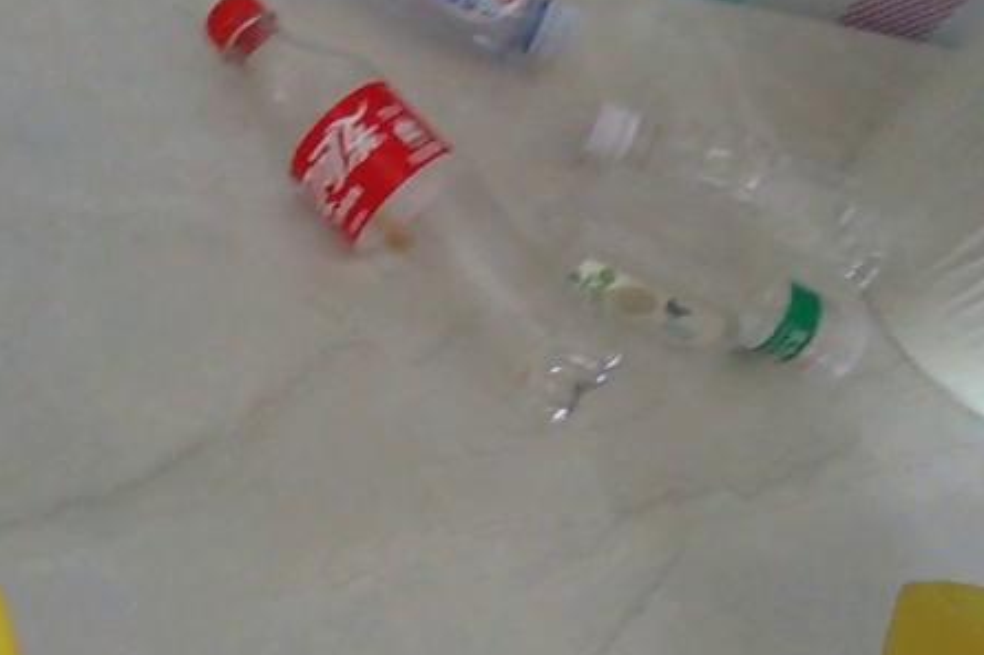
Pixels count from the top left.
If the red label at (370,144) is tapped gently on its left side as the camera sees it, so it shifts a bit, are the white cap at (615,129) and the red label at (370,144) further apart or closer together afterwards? Closer together.
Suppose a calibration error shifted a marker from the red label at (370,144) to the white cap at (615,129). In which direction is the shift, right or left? Right.
